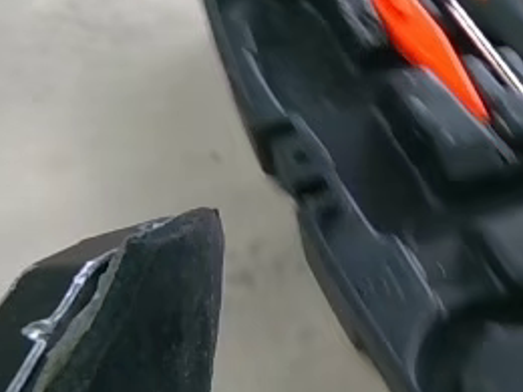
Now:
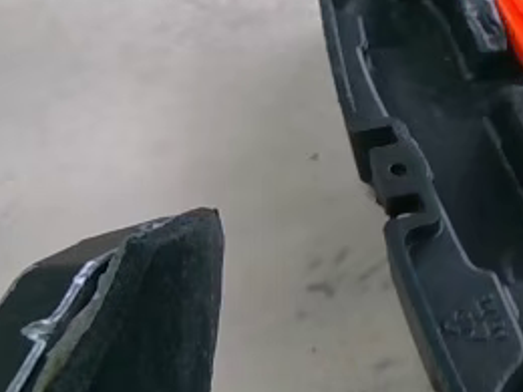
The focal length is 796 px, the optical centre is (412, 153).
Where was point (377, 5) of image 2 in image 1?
[258, 9]
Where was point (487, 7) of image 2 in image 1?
[363, 3]
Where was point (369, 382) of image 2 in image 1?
[296, 355]
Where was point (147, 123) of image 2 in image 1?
[46, 142]
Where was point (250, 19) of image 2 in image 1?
[135, 33]
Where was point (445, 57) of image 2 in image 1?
[329, 53]
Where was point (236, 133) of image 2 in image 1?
[136, 143]
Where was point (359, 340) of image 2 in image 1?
[281, 318]
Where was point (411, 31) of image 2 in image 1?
[294, 31]
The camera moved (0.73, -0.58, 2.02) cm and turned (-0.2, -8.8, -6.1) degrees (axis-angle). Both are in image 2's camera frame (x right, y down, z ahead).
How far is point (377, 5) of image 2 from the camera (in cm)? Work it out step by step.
In image 1: (258, 9)
Lens distortion: small
Corrected for the turn = (258, 9) rotated by (0.2, 8.8, 6.1) degrees = (398, 0)
Shift in x = 398 - 377 = 21 px
Pixels from centre = 398 - 412 = -14 px
Depth = (focal length * move right - pixels from centre * move ahead) / shift = (796 * 0.73 - (-14) * 2.02) / 21 = (581.08 - (-28.28)) / 21 = 609.36 / 21 = 29.0 cm
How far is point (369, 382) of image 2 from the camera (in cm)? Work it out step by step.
In image 1: (296, 355)
Lens distortion: small
Corrected for the turn = (296, 355) rotated by (0.2, 8.8, 6.1) degrees = (399, 343)
Shift in y = 343 - 382 = -39 px
Pixels from centre = 343 - 153 = 190 px
Depth = (focal length * move down - pixels from centre * move ahead) / shift = (796 * (-0.58) - 190 * 2.02) / (-39) = (-461.68 - 383.8) / (-39) = -845.48 / (-39) = 21.7 cm
